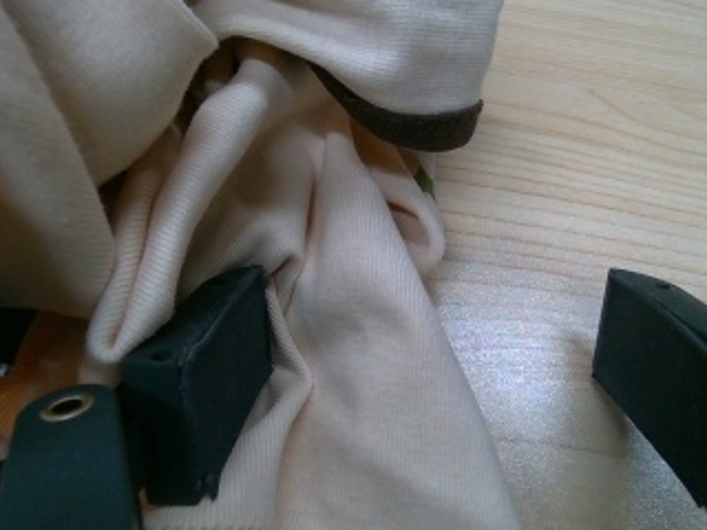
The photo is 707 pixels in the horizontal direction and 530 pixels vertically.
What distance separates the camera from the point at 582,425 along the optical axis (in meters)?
0.098

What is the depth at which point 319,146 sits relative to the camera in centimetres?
11.3

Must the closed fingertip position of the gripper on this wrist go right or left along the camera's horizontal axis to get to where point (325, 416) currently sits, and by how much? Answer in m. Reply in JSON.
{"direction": "left", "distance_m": 0.022}

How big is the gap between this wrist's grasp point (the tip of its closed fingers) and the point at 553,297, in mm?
31

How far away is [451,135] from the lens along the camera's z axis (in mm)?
104

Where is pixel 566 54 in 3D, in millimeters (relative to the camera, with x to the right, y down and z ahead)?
(71, -70, 154)

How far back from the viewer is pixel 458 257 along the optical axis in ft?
0.394

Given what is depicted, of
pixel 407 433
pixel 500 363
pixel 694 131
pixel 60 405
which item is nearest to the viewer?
pixel 60 405

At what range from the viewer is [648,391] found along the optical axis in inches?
2.94

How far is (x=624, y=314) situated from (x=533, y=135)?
0.244 feet

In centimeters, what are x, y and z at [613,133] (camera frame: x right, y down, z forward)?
(7.6, -3.9, 13.5)

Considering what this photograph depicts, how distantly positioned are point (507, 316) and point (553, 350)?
1.3cm

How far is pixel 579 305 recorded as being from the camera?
11.0 cm

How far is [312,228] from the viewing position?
101mm

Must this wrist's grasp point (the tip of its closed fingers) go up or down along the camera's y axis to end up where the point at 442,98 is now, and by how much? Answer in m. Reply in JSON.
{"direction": "up", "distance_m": 0.042}

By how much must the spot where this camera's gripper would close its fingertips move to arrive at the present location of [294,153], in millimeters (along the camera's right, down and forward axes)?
(-31, -35, 2)

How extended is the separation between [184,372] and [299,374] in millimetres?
33

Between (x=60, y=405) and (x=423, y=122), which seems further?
(x=423, y=122)

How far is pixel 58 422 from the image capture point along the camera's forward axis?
0.195ft

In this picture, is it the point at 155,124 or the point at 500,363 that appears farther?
the point at 500,363

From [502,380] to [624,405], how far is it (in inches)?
1.02

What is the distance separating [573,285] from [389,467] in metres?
0.064

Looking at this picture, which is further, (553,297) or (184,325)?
(553,297)

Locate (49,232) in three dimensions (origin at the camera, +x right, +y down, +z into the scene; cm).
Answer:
(-4.0, -0.4, 6.7)

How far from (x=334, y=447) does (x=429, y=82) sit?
0.235 feet

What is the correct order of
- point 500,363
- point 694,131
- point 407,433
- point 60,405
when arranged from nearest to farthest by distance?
point 60,405 < point 407,433 < point 500,363 < point 694,131

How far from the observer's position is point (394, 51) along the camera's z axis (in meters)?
0.089
